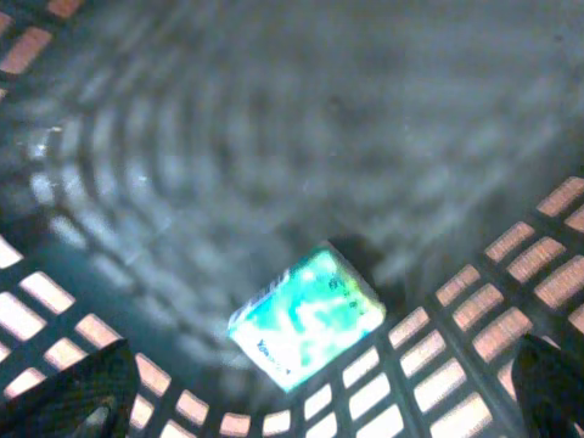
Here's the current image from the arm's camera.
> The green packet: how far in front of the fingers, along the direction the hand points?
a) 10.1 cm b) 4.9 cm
a) 10.1 cm
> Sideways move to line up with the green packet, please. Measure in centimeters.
left: 0.6 cm
